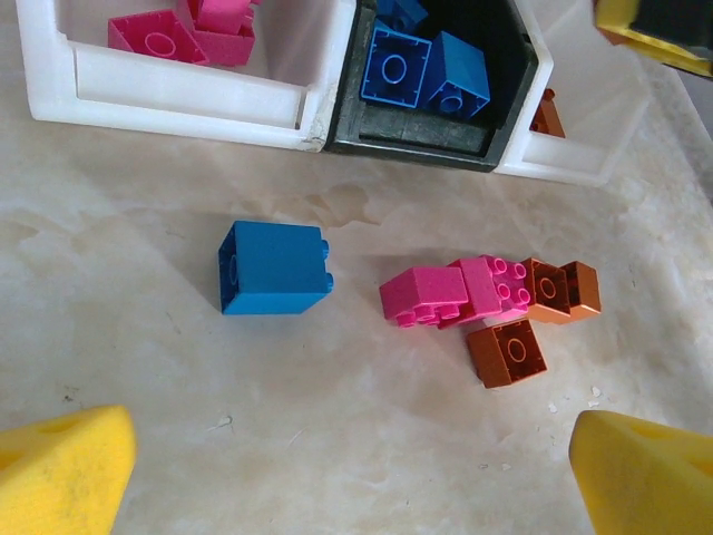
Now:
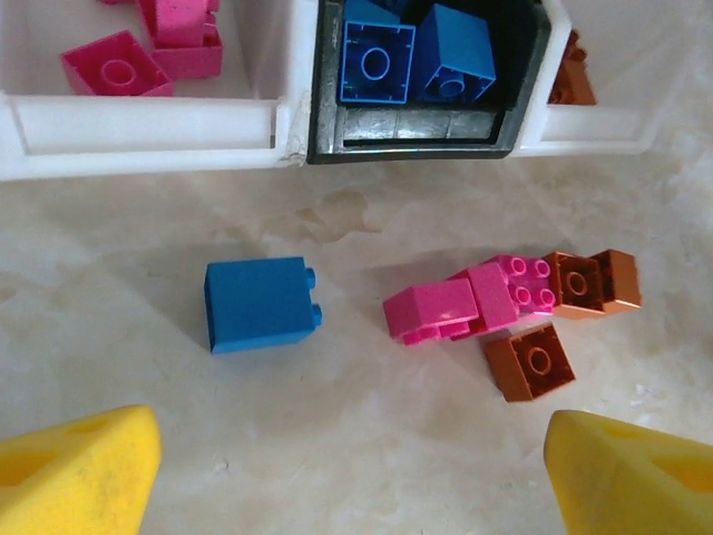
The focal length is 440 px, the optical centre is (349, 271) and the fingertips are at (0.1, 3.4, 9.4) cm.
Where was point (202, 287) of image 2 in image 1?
[218, 249]
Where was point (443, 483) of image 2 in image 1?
[428, 458]
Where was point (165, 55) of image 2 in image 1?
[204, 36]
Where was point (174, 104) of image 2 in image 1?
[216, 74]
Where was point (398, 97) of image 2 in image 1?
[410, 101]
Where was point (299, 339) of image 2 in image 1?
[305, 307]
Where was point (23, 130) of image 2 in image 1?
[77, 74]
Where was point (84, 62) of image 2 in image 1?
[130, 30]
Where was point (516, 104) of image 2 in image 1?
[504, 124]
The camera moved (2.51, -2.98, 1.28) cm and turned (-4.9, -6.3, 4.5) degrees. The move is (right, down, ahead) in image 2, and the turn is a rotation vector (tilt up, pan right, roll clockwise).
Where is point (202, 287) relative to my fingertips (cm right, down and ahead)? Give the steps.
In image 1: (218, 249)
Lens distortion: small
With the camera's turn undone = (218, 249) rotated by (4.9, 6.3, -4.5) degrees = (266, 220)
Disparity in y = 220 - 287 = -67 px
Pixels from centre = 220 - 271 = -51 px
Depth = (focal length · move down - pixels from centre · move ahead) / disparity = (440 · (-2.98) - (-51) · 1.28) / (-67) = (-1311.2 - (-65.28)) / (-67) = -1245.92 / (-67) = 18.6 cm
Right of the camera = (x - centre x) · depth / focal length = (202 - 349) · 18.6 / 440 = -6.2 cm
Down from the camera = (y - centre y) · depth / focal length = (287 - 271) · 18.6 / 440 = 0.7 cm
From the fingertips = (right, down, depth) - fingertips = (-6.2, 0.7, 18.6) - (0.1, 3.4, 9.4) = (-6.3, -2.7, 9.2) cm
Would the fingertips close on that exact spot? no
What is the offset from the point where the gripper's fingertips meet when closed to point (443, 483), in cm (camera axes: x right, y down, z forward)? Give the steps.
In image 1: (428, 458)
Lens distortion: small
With the camera's turn undone = (428, 458) rotated by (4.9, 6.3, -4.5) degrees = (489, 411)
Disparity in y = 411 - 483 = -72 px
Pixels from centre = 411 - 271 = 140 px
Depth = (focal length · move down - pixels from centre · move ahead) / disparity = (440 · (-2.98) - 140 · 1.28) / (-72) = (-1311.2 - 179.2) / (-72) = -1490.4 / (-72) = 20.7 cm
Right of the camera = (x - centre x) · depth / focal length = (443 - 349) · 20.7 / 440 = 4.4 cm
Down from the camera = (y - centre y) · depth / focal length = (483 - 271) · 20.7 / 440 = 10.0 cm
From the fingertips = (right, down, depth) - fingertips = (4.4, 10.0, 20.7) - (0.1, 3.4, 9.4) = (4.3, 6.6, 11.3) cm
Would the fingertips close on that exact spot? no
